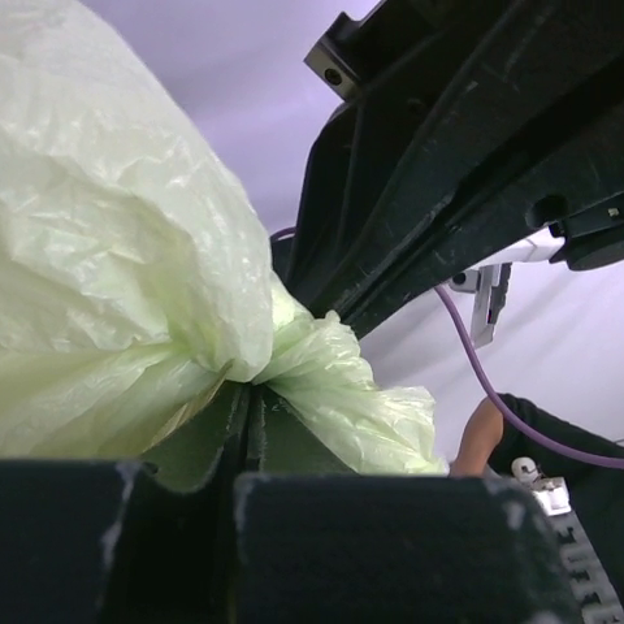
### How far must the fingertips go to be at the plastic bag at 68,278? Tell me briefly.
Estimated at 6.1 centimetres.

